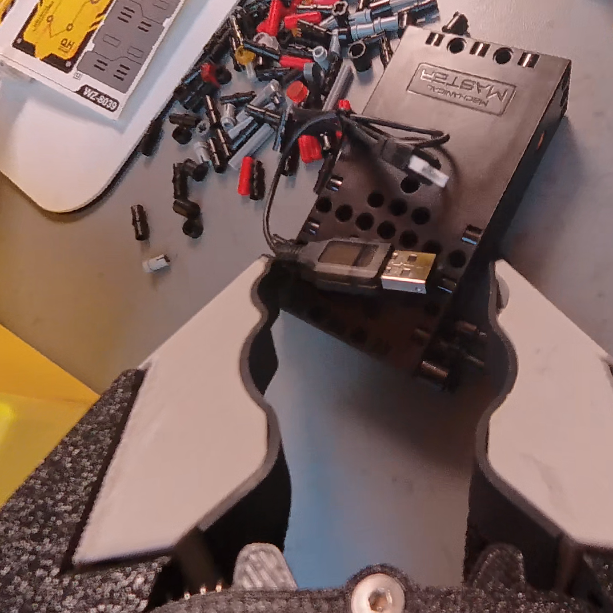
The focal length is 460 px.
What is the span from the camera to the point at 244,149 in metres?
0.201

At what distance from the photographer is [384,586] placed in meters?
0.054

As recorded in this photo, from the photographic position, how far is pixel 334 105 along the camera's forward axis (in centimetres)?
18.5

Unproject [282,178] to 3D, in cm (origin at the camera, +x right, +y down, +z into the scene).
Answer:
(-0.7, -5.2, 19.3)

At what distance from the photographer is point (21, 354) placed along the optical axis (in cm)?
21.3

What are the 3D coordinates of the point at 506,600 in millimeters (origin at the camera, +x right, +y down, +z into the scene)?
(23, 33, 48)

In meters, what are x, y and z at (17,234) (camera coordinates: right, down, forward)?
(-0.136, -0.036, 0.258)

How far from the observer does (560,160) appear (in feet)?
0.465

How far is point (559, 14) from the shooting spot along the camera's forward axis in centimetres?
15.3

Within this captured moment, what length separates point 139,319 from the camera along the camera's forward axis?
0.688ft

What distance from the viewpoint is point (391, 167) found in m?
0.143

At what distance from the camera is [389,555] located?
0.457ft
